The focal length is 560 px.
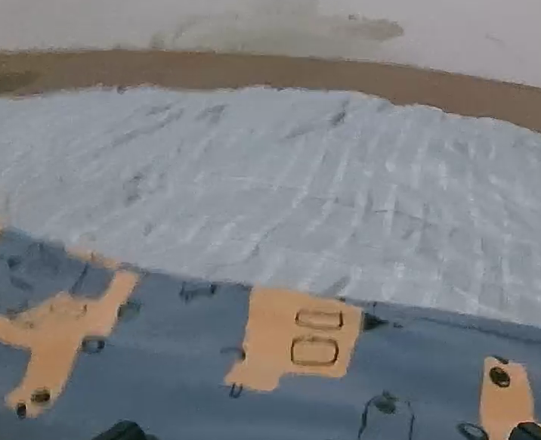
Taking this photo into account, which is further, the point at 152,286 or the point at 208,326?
the point at 152,286

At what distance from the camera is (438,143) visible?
0.449 meters

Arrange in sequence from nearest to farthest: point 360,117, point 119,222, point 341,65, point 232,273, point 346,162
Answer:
point 232,273 < point 119,222 < point 346,162 < point 360,117 < point 341,65

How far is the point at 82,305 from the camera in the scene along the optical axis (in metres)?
0.210

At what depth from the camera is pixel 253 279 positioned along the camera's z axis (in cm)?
26.1

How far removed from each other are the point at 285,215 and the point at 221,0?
1.276 meters

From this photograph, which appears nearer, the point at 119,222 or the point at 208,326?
the point at 208,326

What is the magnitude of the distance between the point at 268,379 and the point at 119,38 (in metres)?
1.601

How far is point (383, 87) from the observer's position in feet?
3.444

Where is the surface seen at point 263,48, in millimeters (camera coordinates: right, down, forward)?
(-25, -456, 1461)

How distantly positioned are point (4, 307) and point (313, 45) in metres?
1.316

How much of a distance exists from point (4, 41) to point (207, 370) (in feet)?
6.271

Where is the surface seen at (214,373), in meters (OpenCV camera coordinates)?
(-0.018, 0.047, 0.170)

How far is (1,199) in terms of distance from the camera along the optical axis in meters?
0.375

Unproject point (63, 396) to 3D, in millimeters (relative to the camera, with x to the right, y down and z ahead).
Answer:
(-65, 52, 160)

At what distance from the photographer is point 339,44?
1.389 metres

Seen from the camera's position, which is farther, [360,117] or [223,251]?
[360,117]

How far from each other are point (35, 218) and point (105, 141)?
0.526 feet

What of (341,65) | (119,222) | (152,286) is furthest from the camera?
(341,65)

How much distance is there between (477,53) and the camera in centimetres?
128.0

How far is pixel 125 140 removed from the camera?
0.490 m

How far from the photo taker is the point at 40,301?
0.213 meters

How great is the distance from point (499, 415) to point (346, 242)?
0.156 meters
